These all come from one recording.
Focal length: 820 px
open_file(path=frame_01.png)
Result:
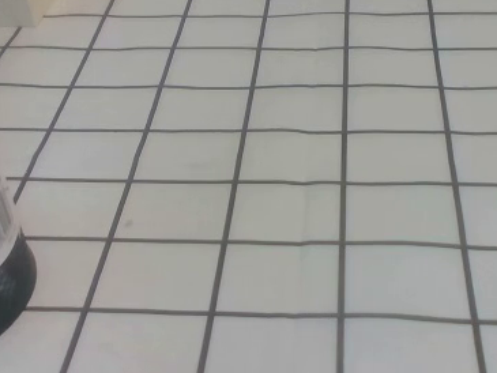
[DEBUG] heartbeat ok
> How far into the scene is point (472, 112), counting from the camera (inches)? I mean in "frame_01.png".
15.5in
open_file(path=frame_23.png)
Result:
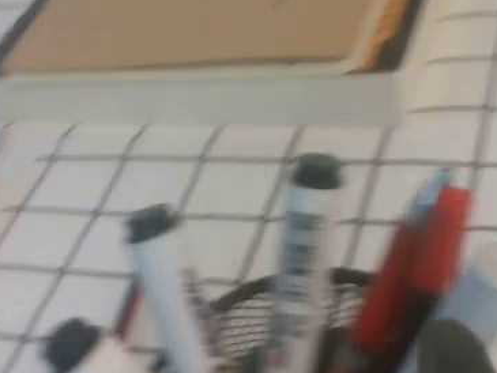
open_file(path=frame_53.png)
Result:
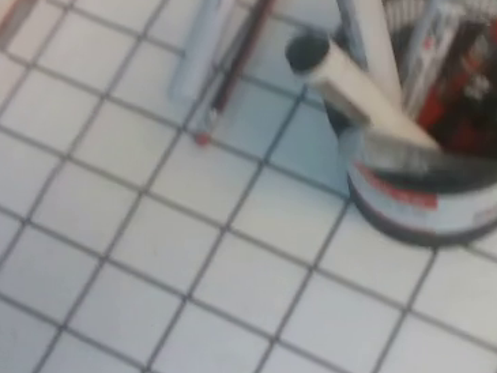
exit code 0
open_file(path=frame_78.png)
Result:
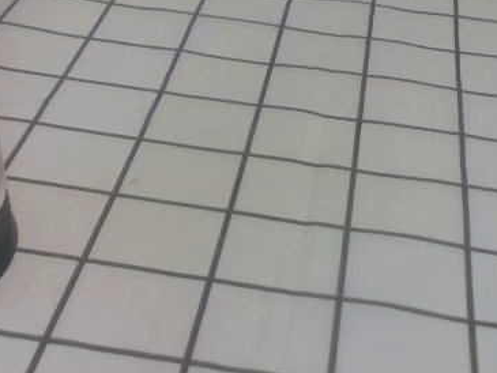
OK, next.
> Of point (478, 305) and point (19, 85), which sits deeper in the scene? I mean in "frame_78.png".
point (19, 85)
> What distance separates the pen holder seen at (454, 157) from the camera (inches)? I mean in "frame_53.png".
11.6in
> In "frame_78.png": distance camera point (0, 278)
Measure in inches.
11.6in
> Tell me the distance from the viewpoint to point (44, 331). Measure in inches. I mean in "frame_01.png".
11.8in
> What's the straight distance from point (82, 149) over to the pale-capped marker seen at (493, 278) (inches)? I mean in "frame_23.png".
13.8in
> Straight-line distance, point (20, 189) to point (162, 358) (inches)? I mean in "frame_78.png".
4.1in
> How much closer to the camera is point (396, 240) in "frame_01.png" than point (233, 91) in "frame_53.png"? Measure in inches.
3.8in
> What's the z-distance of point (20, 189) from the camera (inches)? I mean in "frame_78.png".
13.1in
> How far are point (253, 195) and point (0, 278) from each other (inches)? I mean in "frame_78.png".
4.1in
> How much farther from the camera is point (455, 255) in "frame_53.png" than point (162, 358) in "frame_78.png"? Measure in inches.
4.1in
